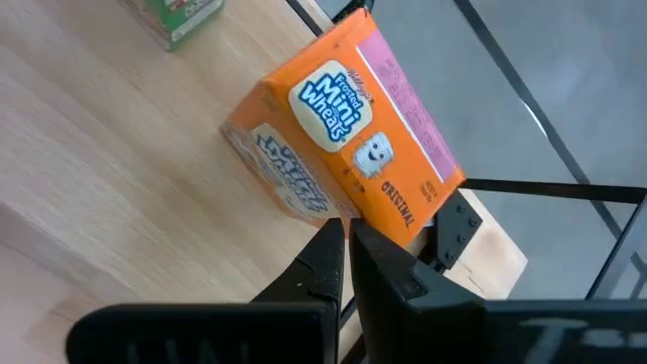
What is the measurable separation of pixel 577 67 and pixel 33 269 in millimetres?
2265

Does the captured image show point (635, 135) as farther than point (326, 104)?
Yes

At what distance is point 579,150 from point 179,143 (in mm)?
2151

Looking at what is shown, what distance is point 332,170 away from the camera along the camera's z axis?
0.333 feet

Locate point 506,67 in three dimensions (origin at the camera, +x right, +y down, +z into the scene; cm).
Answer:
(87.7, -53.2, 153.6)

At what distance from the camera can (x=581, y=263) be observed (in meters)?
1.751

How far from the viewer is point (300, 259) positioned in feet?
0.251

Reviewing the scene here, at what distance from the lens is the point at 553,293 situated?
1669 mm

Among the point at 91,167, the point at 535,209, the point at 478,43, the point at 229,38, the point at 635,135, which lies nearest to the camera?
the point at 91,167

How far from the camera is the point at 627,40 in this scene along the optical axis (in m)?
1.873

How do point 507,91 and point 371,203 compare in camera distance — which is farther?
point 507,91

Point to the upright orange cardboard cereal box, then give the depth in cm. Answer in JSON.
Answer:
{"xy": [348, 152], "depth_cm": 10.1}

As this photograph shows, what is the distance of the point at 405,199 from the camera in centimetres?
11.0

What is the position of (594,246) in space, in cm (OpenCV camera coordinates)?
(150.5, 35.7, 179.0)

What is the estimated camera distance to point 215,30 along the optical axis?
200 mm

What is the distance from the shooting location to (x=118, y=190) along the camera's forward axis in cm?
18.4

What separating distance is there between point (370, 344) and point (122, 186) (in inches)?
6.50

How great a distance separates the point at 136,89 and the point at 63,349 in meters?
0.175
